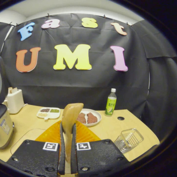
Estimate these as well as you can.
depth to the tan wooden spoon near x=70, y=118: 10.1 cm
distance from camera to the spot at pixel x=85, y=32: 62.8 cm
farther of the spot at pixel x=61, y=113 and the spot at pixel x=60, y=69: the spot at pixel x=60, y=69
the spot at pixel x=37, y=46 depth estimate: 55.6 cm
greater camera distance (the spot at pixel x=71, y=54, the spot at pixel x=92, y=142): the spot at pixel x=71, y=54
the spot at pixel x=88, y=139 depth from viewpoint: 7.4 cm
